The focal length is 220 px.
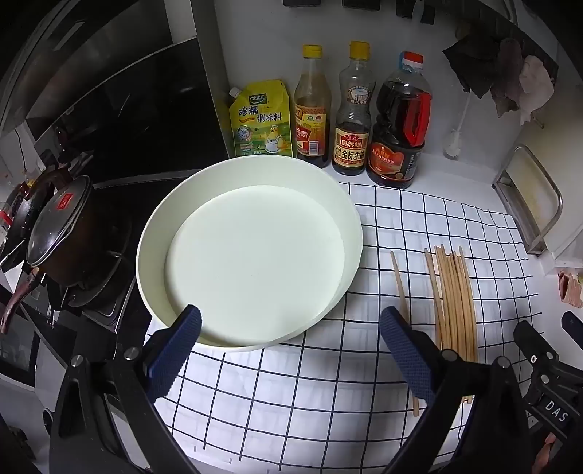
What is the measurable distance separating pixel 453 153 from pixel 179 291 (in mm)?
581

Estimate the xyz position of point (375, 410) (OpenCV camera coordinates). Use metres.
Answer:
(0.099, 0.193, 0.194)

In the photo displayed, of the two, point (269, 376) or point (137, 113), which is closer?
point (269, 376)

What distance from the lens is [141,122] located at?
0.34 m

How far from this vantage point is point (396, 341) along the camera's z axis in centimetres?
8.4

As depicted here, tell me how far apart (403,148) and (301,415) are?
16.07 inches

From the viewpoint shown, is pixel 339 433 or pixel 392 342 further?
pixel 339 433

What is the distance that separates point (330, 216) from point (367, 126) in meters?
0.18

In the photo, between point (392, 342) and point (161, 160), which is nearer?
point (392, 342)

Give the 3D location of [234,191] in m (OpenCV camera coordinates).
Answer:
(-0.096, -0.092, 0.366)

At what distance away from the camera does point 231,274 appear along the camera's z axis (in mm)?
282

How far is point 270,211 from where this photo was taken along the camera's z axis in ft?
1.11

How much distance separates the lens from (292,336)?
0.18m

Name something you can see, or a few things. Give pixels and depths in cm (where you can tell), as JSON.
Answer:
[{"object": "lidded pot", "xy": [62, 226]}, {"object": "chopsticks", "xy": [454, 299], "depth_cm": 25.7}]

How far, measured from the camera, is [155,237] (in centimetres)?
28.1

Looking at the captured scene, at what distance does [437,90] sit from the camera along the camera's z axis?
28.1 cm

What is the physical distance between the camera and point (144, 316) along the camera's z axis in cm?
27.4

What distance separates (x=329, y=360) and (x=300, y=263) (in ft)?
0.42
